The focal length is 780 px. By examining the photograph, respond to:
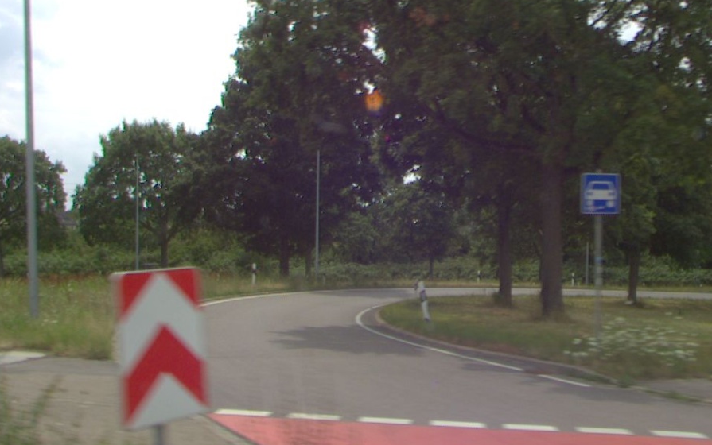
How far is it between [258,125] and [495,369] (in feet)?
110

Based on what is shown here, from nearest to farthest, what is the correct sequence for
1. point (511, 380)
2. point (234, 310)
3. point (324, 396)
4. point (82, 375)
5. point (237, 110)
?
point (324, 396) → point (82, 375) → point (511, 380) → point (234, 310) → point (237, 110)

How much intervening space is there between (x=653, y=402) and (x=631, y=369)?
1483 millimetres

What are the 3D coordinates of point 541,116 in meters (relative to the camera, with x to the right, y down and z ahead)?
(6.07, -3.33, 25.28)

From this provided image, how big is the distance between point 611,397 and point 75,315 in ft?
32.5

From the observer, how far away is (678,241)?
45014mm

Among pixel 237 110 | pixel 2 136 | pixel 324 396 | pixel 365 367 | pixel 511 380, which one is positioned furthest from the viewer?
pixel 2 136

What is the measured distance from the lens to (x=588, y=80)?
15253mm

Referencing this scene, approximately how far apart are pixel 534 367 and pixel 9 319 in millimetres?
9145

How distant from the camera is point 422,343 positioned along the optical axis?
1602 centimetres

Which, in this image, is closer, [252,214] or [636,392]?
[636,392]

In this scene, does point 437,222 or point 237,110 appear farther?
point 437,222

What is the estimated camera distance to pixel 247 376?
10.3 m

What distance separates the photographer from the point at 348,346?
593 inches

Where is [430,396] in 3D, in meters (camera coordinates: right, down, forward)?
(0.90, 2.01, 9.26)

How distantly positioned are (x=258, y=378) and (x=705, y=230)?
1600 inches

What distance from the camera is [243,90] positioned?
157 feet

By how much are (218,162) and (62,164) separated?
73.1 ft

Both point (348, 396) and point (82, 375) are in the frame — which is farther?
point (82, 375)

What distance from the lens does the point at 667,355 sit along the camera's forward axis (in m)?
11.4

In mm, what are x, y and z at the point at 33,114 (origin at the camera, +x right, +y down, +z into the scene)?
(-6002, -1925, 15131)

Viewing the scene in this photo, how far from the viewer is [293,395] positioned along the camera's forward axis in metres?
9.00

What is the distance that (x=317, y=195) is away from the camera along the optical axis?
1825 inches
